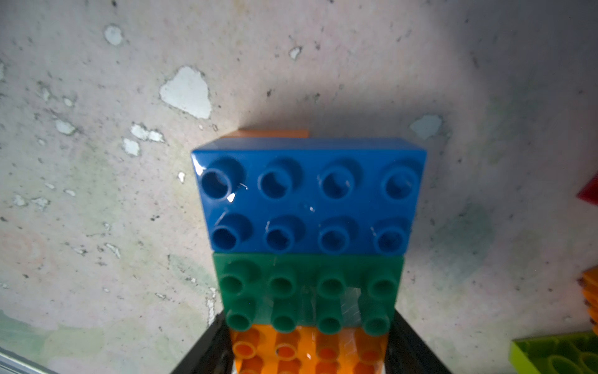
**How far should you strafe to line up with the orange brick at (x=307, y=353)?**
Right by 0.002 m

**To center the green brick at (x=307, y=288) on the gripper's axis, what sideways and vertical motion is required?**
Right by 0.001 m, up by 0.030 m

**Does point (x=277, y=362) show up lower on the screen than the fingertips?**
Yes

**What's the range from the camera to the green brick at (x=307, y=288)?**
0.071 m

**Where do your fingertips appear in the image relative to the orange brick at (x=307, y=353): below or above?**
Above

